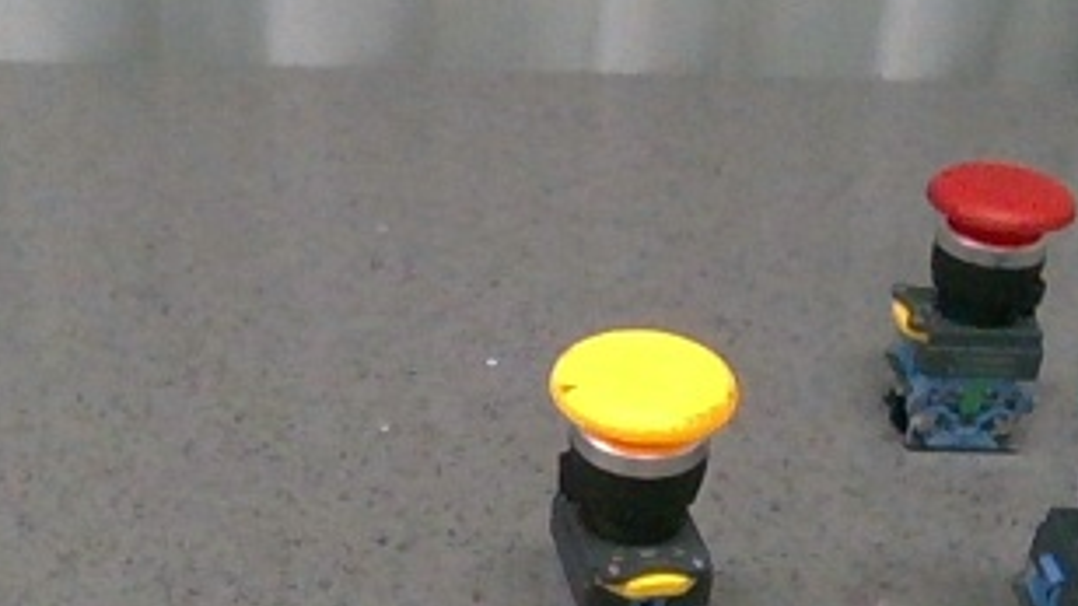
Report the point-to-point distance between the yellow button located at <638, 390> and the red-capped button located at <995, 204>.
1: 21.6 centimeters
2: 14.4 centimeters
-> 2
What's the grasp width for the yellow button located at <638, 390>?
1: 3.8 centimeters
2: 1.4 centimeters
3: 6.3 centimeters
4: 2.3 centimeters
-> 1
